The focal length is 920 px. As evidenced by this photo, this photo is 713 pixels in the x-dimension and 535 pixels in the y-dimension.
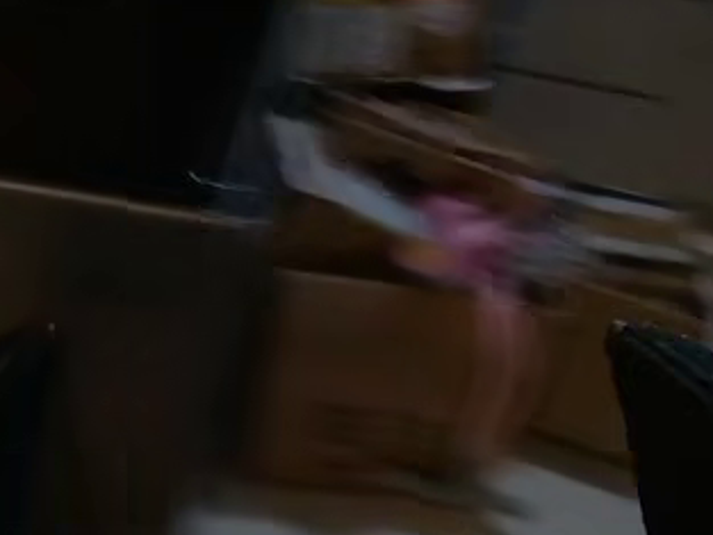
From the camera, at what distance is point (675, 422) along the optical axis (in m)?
0.094

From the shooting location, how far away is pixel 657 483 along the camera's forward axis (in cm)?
9.7

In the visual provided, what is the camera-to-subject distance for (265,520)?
84.8 cm

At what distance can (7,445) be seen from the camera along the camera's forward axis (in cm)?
8.9

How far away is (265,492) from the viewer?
843mm

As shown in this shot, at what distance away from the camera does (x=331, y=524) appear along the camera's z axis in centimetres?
85.5
